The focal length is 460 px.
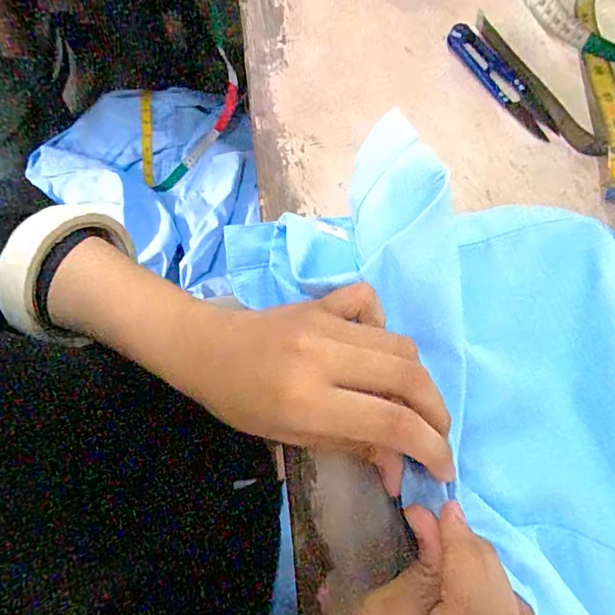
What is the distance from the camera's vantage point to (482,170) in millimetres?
325

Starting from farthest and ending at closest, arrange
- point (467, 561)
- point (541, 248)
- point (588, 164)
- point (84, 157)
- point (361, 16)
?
point (84, 157), point (361, 16), point (588, 164), point (541, 248), point (467, 561)

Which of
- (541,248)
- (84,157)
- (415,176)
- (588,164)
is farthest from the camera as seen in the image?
(84,157)

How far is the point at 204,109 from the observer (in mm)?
866

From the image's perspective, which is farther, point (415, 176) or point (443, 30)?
point (443, 30)

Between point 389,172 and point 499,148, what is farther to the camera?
point 499,148

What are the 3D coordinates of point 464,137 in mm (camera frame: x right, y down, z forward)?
(111, -121, 329)

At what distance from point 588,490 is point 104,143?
0.916 metres

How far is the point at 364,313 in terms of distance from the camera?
0.219 meters

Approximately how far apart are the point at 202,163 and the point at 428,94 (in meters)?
0.577

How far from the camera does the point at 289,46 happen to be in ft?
1.138

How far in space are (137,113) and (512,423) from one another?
872mm

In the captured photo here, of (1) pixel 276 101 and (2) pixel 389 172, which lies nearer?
(2) pixel 389 172

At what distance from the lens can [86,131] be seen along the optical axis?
0.892 m

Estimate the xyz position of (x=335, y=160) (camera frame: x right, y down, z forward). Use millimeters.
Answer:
(19, -103, 326)

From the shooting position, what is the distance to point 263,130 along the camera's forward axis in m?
0.332

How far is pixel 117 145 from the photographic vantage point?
86.4 cm

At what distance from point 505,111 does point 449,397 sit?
0.223 metres

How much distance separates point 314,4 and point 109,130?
0.659 meters

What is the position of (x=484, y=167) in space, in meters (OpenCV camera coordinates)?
(0.124, -0.098, 0.326)

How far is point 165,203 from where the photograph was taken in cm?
82.9

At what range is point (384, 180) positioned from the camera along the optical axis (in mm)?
239

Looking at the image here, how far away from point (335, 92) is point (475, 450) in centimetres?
25.9
